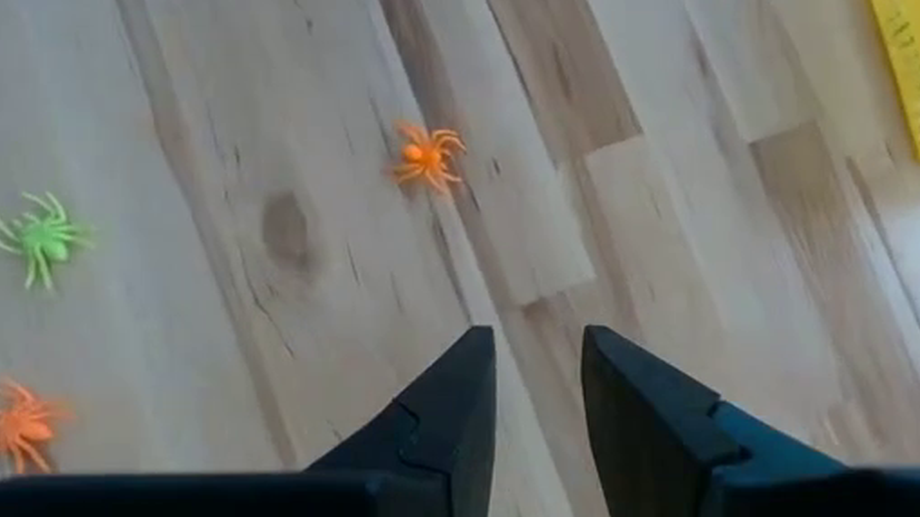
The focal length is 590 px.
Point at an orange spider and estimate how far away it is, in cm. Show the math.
Pixel: (17, 423)
Endpoints: (6, 455), (30, 392)
Size in the image = sqrt((30 - 6)^2 + (455 - 392)^2) = 67 px
Actual size ≈ 2.2 cm
Distance from the camera = focal length * actual size / size in the image = 590 * 2.2 / 67 = 19.4 cm
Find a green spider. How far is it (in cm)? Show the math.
Pixel: (40, 237)
Endpoints: (14, 254), (68, 214)
Size in the image = sqrt((68 - 14)^2 + (254 - 214)^2) = 67 px
Actual size ≈ 2.3 cm
Distance from the camera = focal length * actual size / size in the image = 590 * 2.3 / 67 = 20.3 cm
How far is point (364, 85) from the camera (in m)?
0.238
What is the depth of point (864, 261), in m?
0.260
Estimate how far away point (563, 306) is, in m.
0.236
